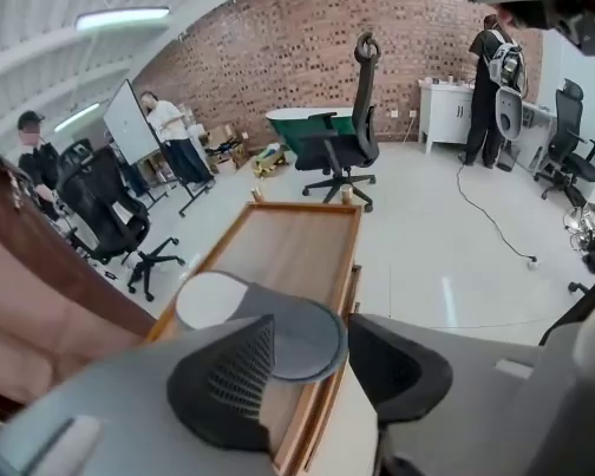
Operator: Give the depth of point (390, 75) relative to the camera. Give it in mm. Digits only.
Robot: 1482
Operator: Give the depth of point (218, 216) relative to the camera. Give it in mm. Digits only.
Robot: 1768
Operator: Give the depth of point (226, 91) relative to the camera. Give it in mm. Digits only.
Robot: 2100
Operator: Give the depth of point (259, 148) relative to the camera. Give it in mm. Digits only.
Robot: 2683
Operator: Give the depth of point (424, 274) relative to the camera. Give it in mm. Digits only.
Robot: 823
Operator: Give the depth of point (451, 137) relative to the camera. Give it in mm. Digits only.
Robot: 1431
